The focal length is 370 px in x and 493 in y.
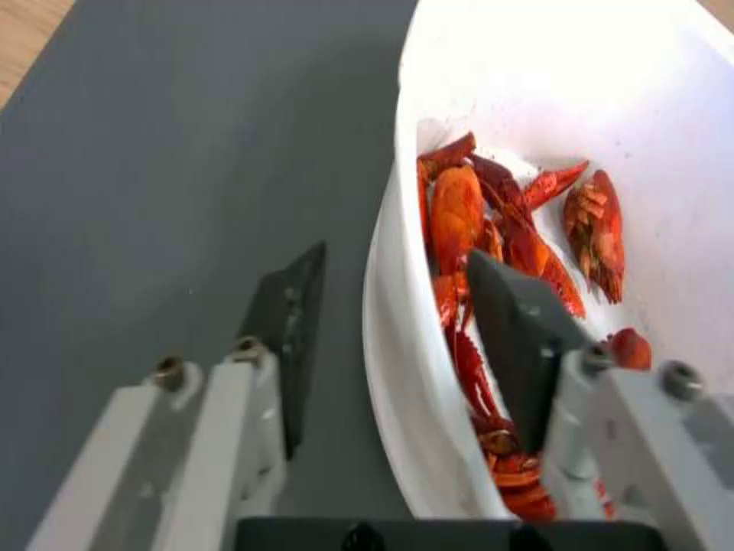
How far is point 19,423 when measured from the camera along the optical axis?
12.7 cm

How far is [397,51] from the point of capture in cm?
24.9

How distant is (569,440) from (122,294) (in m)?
0.161

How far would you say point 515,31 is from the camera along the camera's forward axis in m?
0.170

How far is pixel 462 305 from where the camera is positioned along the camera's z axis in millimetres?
166

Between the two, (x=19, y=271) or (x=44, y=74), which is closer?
(x=19, y=271)

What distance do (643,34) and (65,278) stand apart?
0.272m

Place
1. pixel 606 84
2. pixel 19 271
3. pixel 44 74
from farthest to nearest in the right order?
1. pixel 606 84
2. pixel 44 74
3. pixel 19 271

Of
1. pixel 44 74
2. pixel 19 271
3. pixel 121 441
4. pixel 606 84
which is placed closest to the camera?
pixel 121 441

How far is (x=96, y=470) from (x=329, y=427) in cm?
10.7

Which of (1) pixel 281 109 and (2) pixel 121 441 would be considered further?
(1) pixel 281 109

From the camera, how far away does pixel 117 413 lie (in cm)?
6.9

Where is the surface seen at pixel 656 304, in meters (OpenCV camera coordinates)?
(0.166, 0.012, 0.211)

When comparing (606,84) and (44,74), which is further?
(606,84)

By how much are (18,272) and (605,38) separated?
268mm

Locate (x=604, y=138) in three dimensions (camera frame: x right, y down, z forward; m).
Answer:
(0.132, -0.057, 0.205)

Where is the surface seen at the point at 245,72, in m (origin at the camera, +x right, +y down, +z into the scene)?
(-0.066, -0.084, 0.203)

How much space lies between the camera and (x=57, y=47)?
172mm

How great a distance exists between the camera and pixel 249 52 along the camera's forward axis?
0.683 feet

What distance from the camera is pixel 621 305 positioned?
219 millimetres

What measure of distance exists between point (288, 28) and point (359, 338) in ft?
0.488

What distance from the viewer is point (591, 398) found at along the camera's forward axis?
7.6cm

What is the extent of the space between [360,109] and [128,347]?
152 millimetres
